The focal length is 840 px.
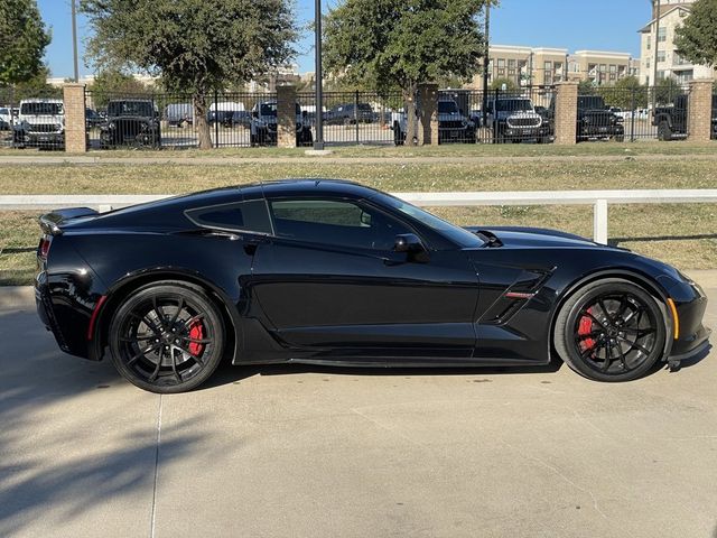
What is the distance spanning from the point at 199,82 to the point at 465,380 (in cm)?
2321

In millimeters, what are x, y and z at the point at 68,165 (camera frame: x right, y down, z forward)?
(-6534, -2338, 19062)

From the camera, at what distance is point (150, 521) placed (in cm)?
388

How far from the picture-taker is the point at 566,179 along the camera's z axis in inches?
640

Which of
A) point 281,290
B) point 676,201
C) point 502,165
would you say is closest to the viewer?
point 281,290

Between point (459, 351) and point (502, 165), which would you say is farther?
point (502, 165)

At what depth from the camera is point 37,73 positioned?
47844mm

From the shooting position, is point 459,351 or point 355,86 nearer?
point 459,351

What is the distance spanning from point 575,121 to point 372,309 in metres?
27.2

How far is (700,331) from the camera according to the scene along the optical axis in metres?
6.07

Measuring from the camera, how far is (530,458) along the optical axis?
459 cm

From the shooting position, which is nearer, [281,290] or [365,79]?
[281,290]

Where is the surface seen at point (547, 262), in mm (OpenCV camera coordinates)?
(1287, -42, 5762)

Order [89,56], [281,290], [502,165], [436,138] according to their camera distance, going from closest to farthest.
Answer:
[281,290] < [502,165] < [89,56] < [436,138]

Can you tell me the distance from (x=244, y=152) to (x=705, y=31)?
26.8 meters

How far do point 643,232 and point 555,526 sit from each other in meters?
8.63

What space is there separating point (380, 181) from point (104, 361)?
33.0 ft

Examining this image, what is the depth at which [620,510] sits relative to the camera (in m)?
3.99

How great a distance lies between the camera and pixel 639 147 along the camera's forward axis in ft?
83.1

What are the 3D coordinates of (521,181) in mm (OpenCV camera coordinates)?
(3138, -1693, 16266)

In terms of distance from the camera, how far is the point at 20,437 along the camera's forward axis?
4.93 metres

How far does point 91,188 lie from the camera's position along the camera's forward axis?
50.7ft

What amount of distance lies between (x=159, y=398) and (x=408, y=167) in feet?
42.6
